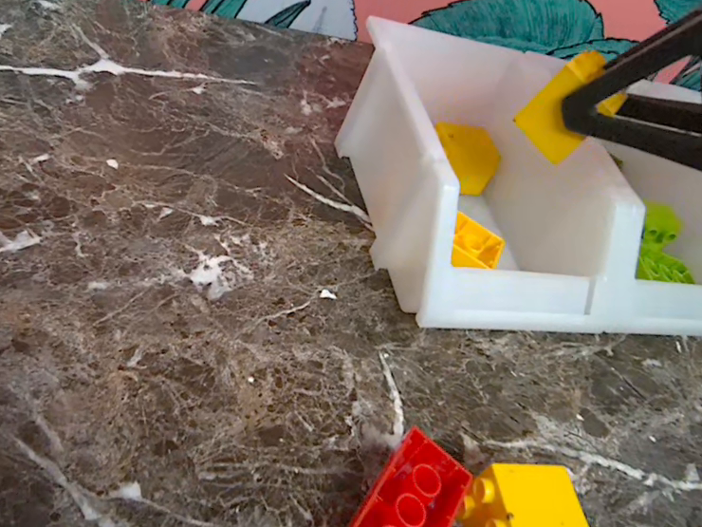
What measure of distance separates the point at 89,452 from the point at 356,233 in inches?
7.67

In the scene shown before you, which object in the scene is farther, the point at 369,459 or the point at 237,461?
the point at 369,459

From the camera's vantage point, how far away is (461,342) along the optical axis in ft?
1.184

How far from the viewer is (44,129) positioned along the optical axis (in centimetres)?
33.5

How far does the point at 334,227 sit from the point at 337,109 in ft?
0.386

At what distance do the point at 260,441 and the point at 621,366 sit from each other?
24.0 centimetres

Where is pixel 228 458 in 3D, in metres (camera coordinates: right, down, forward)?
(-0.052, 0.075, 0.263)

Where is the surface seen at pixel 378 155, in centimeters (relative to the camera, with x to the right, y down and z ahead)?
(1.4, -6.0, 37.9)

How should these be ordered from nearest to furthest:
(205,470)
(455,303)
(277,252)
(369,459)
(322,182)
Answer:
(205,470)
(369,459)
(455,303)
(277,252)
(322,182)

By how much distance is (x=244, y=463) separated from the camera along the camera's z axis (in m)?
0.264

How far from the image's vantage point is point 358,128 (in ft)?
1.326

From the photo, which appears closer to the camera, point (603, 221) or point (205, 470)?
point (205, 470)

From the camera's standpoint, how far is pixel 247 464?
0.265 meters

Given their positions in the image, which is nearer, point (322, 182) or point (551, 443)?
point (551, 443)

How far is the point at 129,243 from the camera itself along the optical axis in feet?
1.019

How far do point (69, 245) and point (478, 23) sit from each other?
1.510ft

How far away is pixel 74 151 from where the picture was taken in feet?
1.093

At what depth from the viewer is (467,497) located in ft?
0.926

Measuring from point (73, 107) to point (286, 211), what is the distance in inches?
5.29

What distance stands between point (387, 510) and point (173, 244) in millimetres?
159

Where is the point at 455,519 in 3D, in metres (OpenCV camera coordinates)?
(0.044, 0.105, 0.289)

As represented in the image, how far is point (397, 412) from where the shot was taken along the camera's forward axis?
0.313m

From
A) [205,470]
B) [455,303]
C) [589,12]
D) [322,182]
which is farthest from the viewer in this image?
[589,12]
